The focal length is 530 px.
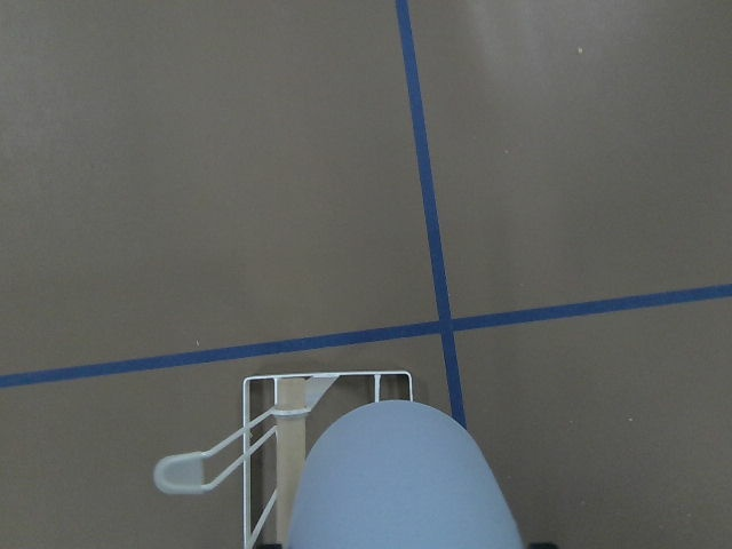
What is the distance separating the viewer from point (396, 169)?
0.441m

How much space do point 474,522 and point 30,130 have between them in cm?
50.0

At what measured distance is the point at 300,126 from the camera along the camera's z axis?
450 millimetres

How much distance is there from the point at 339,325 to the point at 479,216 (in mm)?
145

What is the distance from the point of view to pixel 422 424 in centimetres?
16.3

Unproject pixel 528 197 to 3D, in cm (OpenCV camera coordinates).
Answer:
(13.3, -6.5, 43.3)

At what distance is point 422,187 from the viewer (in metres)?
0.439

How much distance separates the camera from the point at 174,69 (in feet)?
1.513

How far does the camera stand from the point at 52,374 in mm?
442

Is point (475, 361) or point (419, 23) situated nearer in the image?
point (475, 361)

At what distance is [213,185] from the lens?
1.474 feet

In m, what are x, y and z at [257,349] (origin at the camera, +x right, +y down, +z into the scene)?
(-0.088, 0.059, 0.434)

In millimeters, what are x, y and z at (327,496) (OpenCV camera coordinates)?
(-10, 58, 140)

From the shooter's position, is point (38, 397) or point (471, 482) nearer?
point (471, 482)

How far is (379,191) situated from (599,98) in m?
0.197

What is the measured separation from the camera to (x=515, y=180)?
17.12 inches

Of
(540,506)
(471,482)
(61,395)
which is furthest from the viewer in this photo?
(61,395)

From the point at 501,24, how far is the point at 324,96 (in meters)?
0.162

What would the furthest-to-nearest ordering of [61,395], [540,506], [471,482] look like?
1. [61,395]
2. [540,506]
3. [471,482]

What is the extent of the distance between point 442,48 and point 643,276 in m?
0.250

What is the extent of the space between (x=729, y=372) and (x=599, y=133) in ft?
0.701

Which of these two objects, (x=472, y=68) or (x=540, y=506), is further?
(x=472, y=68)

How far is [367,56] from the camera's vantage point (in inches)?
17.81
